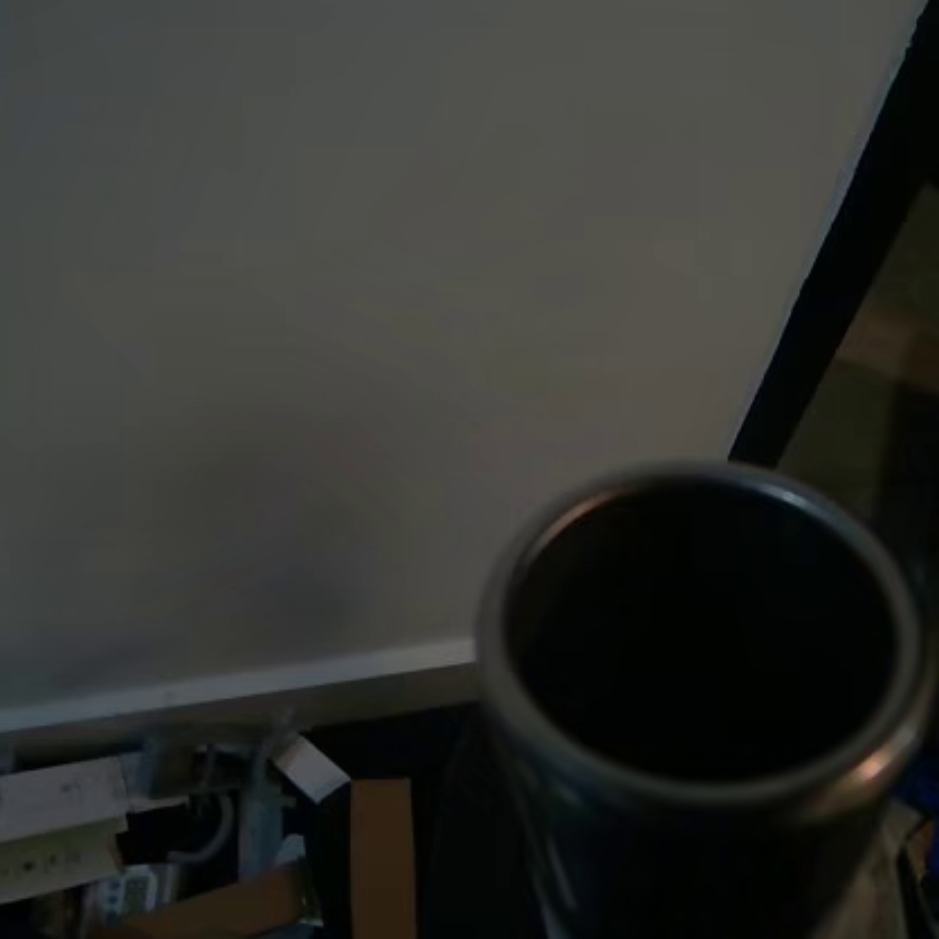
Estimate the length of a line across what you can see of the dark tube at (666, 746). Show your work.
Actual size ≈ 3.8 cm
Edges: (495, 746), (917, 746)
Size in the image = 917 − 495 = 422 px
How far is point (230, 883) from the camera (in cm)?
59.9
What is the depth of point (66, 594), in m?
0.472
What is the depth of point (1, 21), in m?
0.238
